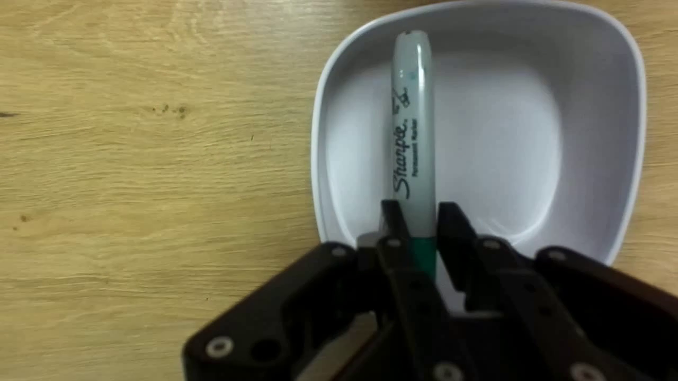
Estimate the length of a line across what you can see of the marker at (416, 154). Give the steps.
Physical size ≈ 1.7 cm
Endpoints: (393, 155), (434, 154)
Size in the image = √((434 - 393)² + (155 - 154)²) = 41 px
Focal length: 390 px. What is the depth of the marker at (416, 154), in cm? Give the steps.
Depth = focal length · physical size / size in the image = 390 · 1.7 / 41 = 16.2 cm
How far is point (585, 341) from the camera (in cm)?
7.8
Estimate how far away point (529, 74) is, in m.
0.256
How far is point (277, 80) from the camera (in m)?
0.250
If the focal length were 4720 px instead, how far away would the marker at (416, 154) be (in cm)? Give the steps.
Depth = focal length · physical size / size in the image = 4720 · 1.7 / 41 = 195.7 cm
